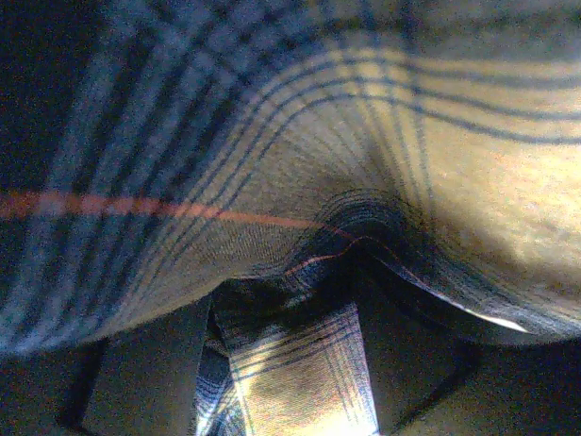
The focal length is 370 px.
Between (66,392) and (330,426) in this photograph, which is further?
(330,426)

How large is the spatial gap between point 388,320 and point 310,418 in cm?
6.8

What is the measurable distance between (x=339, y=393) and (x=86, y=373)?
0.349 feet

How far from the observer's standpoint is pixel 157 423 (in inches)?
3.34

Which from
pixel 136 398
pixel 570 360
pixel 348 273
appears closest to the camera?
pixel 570 360

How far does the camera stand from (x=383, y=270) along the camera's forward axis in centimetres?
11.7

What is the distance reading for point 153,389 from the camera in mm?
81

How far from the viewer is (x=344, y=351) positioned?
0.445ft

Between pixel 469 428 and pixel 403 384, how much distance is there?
0.025 metres

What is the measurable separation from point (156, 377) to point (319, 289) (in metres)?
0.063

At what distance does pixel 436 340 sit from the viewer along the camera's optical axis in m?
0.069

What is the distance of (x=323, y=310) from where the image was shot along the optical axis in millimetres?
133

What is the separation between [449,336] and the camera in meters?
0.066

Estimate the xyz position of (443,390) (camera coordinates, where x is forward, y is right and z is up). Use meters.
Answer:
(0.066, 0.028, -0.031)

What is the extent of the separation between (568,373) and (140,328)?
7.0 centimetres

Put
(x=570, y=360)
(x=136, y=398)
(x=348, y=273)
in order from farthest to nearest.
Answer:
(x=348, y=273)
(x=136, y=398)
(x=570, y=360)

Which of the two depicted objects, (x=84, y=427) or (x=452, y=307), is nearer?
(x=84, y=427)

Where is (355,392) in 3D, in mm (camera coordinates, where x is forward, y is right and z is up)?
(139, 25, -66)

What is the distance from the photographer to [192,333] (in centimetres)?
11.3

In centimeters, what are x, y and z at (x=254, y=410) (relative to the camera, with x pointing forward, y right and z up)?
(14.0, -1.4, -7.4)

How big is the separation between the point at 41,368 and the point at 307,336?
97 mm

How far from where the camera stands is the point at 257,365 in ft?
0.445

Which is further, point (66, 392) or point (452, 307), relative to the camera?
point (452, 307)
